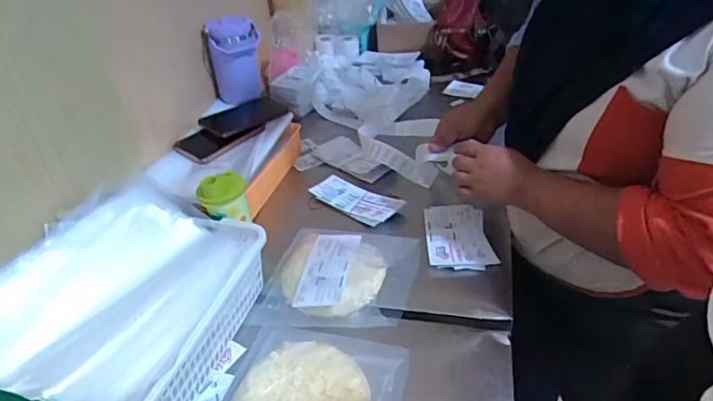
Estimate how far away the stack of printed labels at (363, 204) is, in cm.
91.3
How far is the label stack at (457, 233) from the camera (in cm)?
81.5
